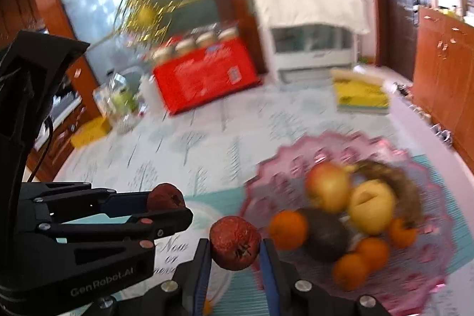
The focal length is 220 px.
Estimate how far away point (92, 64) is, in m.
0.62
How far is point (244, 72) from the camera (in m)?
0.56
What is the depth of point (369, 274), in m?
0.20
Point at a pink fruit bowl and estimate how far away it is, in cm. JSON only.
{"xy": [410, 265], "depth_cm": 17.7}
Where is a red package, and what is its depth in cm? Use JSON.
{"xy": [211, 72], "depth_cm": 53.9}
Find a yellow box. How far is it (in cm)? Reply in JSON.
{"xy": [97, 128], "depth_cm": 63.3}
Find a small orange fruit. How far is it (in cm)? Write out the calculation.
Location: (288, 228)
Endpoints: (280, 212), (297, 247)
Size in the image = sqrt((297 - 280)^2 + (247 - 212)^2) = 39 px
Real size ≈ 4.1 cm
Distance = focal length * real size / size in the image = 220 * 4.1 / 39 = 23.1 cm
